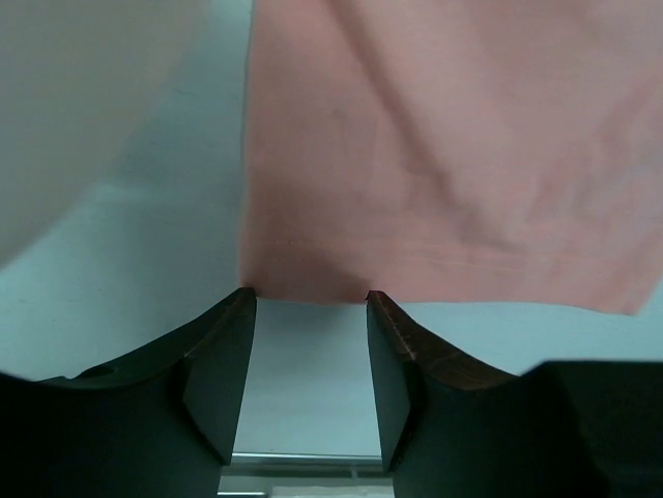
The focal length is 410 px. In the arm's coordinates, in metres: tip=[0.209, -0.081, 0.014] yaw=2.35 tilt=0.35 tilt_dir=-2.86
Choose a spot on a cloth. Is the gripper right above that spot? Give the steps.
Cloth: at (445, 149)
Going straight down, the gripper lands at: (307, 289)
Error right in the image ≈ 0.046 m
Error up in the image ≈ 0.052 m
Image right, in the arm's axes = (cos(yaw), sin(yaw)) = (cos(2.35), sin(2.35)) = (-0.703, 0.711)
Image up, in the arm's axes = (-sin(yaw), cos(yaw)) = (-0.711, -0.703)
Move = error right * image right + error up * image up = 0.046 * (-0.703, 0.711) + 0.052 * (-0.711, -0.703) = (-0.069, -0.004) m
New position = tip + move = (0.209, -0.081) + (-0.069, -0.004) = (0.140, -0.085) m
Distance to move = sqrt((-0.069)^2 + (-0.004)^2) = 0.069 m
Lined up (within 0.02 m)? 0.069 >= 0.02, so no
